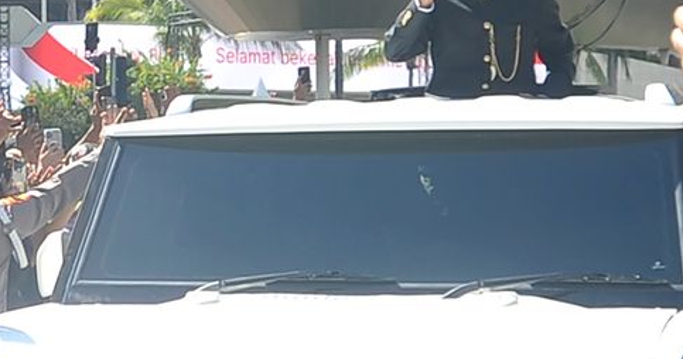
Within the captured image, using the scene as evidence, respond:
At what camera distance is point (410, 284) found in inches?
199

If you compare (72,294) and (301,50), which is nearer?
(72,294)

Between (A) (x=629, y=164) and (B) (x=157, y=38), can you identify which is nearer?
(A) (x=629, y=164)

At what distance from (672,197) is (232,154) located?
1.44 metres

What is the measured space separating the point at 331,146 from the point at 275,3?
36.9m

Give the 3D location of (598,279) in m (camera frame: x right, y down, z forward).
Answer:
(0.76, 0.29, 4.96)

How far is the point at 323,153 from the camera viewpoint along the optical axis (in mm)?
5450

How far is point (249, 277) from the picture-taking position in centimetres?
524

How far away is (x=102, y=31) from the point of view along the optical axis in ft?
195

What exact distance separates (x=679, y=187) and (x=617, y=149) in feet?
0.80

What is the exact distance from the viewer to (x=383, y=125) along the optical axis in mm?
5431

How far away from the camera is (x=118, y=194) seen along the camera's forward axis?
5.62 m

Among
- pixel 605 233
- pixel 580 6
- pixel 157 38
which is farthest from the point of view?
pixel 157 38

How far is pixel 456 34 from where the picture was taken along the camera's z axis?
7.36 m

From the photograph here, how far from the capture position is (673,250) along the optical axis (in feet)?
16.5

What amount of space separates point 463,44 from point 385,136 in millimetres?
2010

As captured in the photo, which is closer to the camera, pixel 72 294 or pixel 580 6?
pixel 72 294

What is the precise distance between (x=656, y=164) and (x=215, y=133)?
1460mm

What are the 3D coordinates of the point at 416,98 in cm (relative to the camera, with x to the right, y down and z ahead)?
(28, -30, 632)

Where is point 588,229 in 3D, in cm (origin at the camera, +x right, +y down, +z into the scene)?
(75, 15, 511)

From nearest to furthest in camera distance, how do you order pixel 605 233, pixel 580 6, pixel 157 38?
pixel 605 233 < pixel 580 6 < pixel 157 38

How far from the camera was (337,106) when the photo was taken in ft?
18.9

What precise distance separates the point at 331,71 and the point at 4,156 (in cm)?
4129
